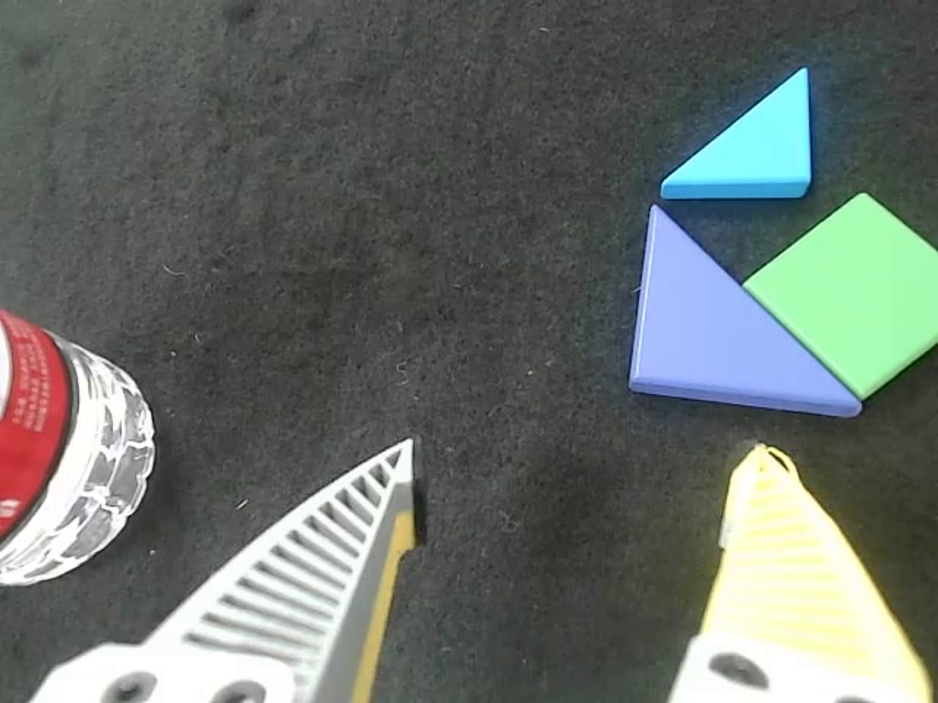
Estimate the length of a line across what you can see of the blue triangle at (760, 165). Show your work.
Physical span ~ 2.3 cm
Edge pixels: (728, 126), (787, 198)
Apparent span = sqrt((787 - 728)**2 + (198 - 126)**2) = 93 px
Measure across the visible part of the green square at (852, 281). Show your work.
Physical span ~ 3.4 cm
Edge pixels: (804, 235), (926, 352)
Apparent span = sqrt((926 - 804)**2 + (352 - 235)**2) = 169 px
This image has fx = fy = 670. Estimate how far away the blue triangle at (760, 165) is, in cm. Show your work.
Distance from the camera = focal length * physical span / apparent span = 670 * 2.3 / 93 = 16.6 cm
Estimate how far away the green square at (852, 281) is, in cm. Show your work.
Distance from the camera = focal length * physical span / apparent span = 670 * 3.4 / 169 = 13.5 cm
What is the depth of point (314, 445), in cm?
16.9
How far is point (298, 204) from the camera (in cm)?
19.6
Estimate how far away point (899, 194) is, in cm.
15.9
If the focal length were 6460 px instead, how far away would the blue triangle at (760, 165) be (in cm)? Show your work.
Distance from the camera = focal length * physical span / apparent span = 6460 * 2.3 / 93 = 159.8 cm
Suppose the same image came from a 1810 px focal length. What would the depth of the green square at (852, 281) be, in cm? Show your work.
Distance from the camera = focal length * physical span / apparent span = 1810 * 3.4 / 169 = 36.4 cm
